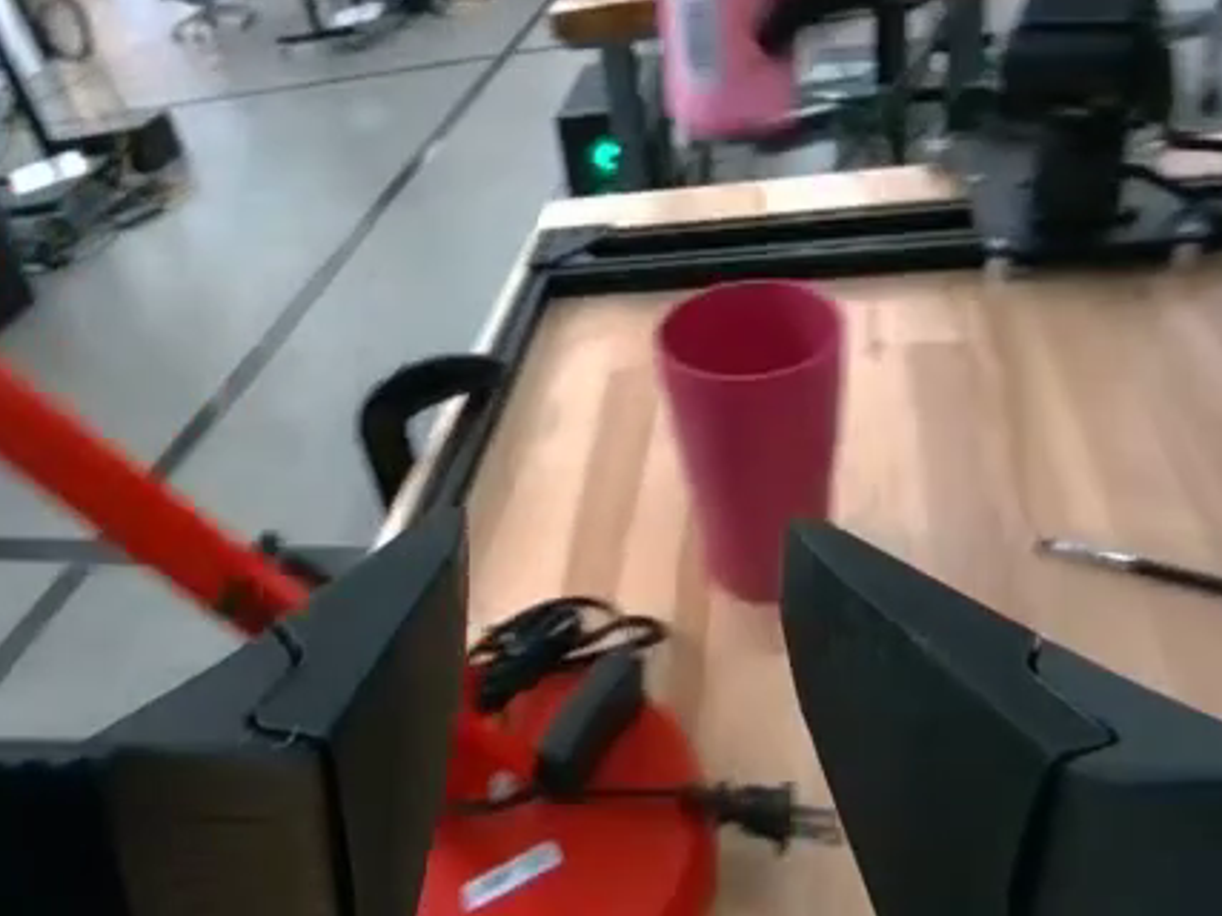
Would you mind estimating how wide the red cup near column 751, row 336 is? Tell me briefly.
The real-world width of the red cup near column 751, row 336 is close to 6.1 cm.
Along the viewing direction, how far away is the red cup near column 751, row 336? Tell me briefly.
The red cup near column 751, row 336 appears at a camera distance of 41.0 cm.
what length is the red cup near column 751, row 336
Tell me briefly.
The longest visible dimension of the red cup near column 751, row 336 is 14.2 cm.
